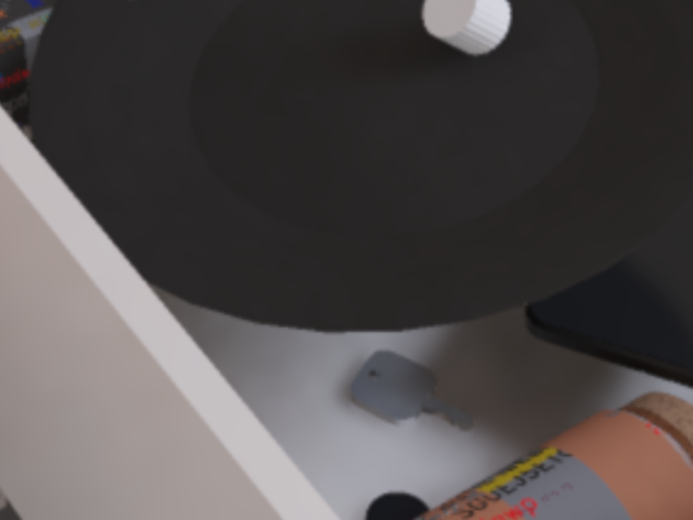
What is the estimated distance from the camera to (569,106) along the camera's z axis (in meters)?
0.586

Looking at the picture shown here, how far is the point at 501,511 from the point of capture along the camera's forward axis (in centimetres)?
50.5

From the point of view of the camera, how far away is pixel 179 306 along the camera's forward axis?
0.623 m

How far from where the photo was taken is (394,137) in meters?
0.586

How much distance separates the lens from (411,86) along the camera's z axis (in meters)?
0.601

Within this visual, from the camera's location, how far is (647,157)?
1.817 ft

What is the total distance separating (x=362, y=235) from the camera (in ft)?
1.838

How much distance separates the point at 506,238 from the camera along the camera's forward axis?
0.546 metres
